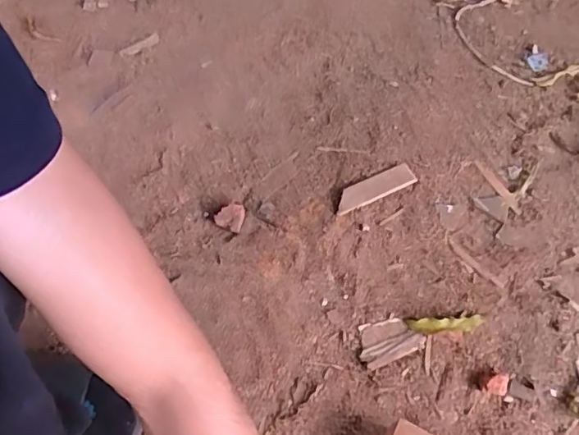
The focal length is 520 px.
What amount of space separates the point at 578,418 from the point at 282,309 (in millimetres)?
380

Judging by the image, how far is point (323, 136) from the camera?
0.84 meters

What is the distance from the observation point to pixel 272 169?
818 mm

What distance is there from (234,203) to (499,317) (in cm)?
39.7

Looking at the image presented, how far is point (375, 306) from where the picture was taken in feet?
2.28

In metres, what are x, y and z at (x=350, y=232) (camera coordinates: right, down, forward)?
(0.086, 0.021, 0.742)

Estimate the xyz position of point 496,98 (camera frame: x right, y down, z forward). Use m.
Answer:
(0.344, -0.197, 0.871)

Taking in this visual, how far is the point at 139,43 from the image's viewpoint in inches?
38.29

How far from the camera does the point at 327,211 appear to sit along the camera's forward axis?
0.76 metres

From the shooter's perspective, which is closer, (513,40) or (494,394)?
(494,394)

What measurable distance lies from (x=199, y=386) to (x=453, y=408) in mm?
406

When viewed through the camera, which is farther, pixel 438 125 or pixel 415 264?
pixel 438 125

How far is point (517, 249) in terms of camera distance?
0.76 metres

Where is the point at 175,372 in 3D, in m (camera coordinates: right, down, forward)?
(-0.072, 0.098, 0.332)

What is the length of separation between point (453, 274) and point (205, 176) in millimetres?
389

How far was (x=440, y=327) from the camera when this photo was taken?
2.198 feet

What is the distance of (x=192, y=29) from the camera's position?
100.5cm

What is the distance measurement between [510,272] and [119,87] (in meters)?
0.70

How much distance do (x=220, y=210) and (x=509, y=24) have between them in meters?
0.66

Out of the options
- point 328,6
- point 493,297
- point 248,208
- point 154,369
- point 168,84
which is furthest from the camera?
point 328,6

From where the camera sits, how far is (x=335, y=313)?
687 millimetres

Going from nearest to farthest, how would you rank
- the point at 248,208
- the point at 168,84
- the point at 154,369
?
the point at 154,369 < the point at 248,208 < the point at 168,84
